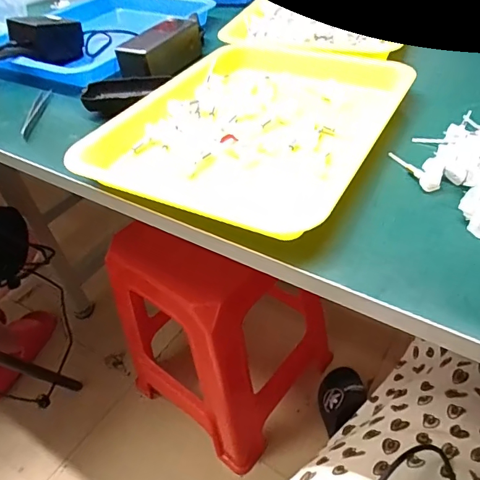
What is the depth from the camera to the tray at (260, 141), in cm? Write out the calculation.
Edges: (63, 162), (414, 70)
True size across the view ≈ 38.8 cm
Size in pixels = √((414 - 63)² + (162 - 70)²) = 363 px
Focal length ≈ 440 px
Distance from the camera = focal length × true size / size in pixels = 440 × 38.8 / 363 = 47.0 cm
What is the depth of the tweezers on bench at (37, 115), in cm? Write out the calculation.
Edges: (50, 90), (24, 139)
True size across the view ≈ 7.0 cm
Size in pixels = √((50 - 24)² + (139 - 90)²) = 55 px
Distance from the camera = focal length × true size / size in pixels = 440 × 7.0 / 55 = 56.0 cm
